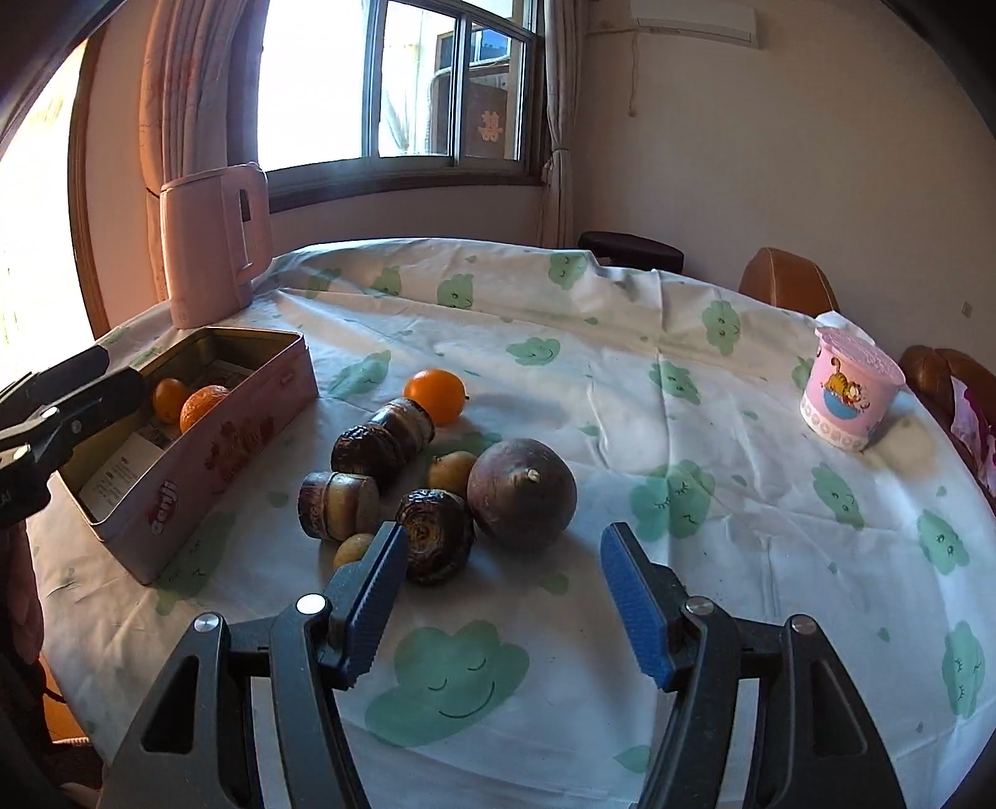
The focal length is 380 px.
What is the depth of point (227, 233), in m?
0.355
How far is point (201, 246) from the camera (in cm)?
33.9
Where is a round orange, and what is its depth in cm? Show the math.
Pixel: (434, 389)
Opposite edges: (416, 373), (460, 413)
Size in pixels = √((460 - 416)² + (413 - 373)²) = 59 px
Physical size ≈ 3.7 cm
Depth = focal length · physical size / size in pixels = 380 · 3.7 / 59 = 23.8 cm
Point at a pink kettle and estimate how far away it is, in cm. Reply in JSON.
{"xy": [216, 215], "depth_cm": 32.9}
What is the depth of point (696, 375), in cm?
31.4
